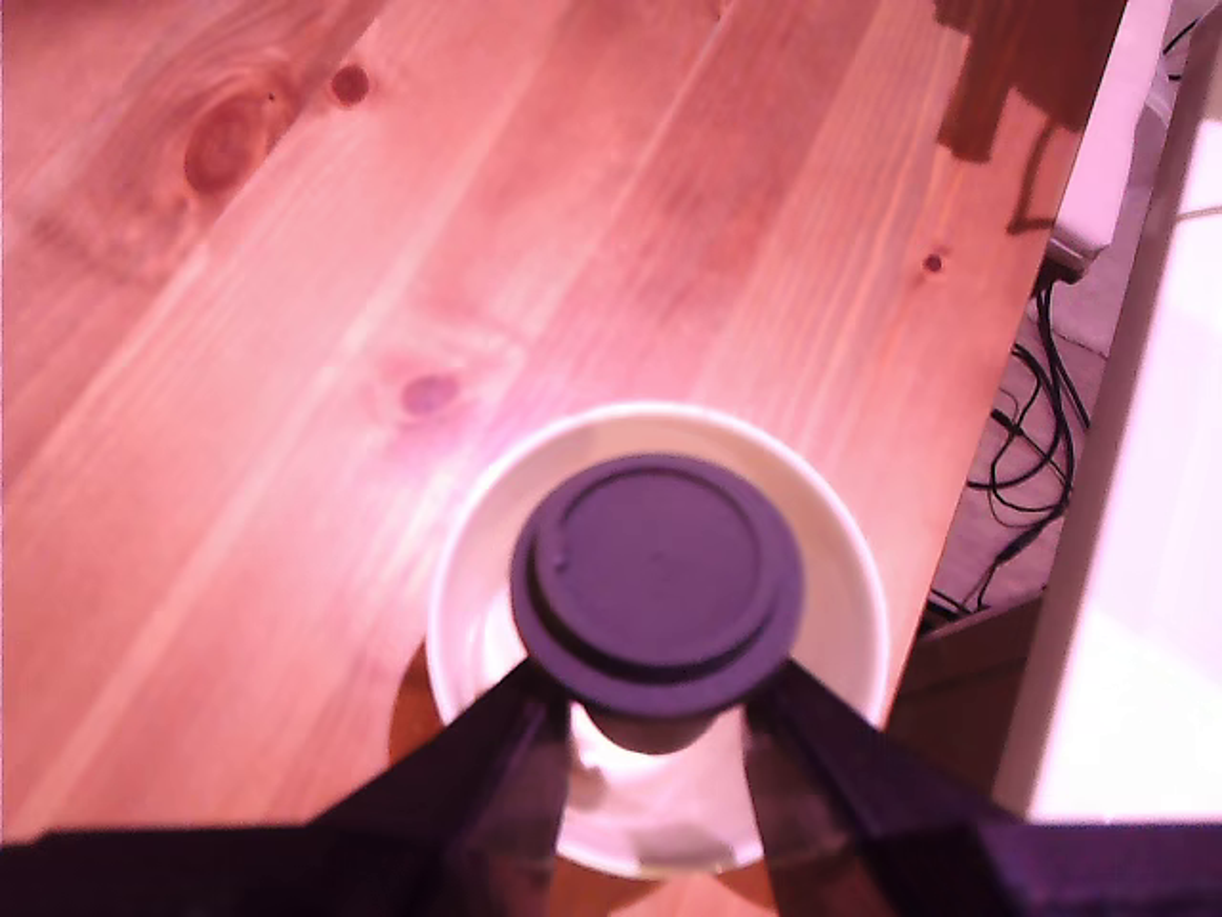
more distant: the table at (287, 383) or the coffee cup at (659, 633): the table
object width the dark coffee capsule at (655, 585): 4 cm
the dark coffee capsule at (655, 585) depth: 10 cm
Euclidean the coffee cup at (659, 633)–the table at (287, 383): 17 cm
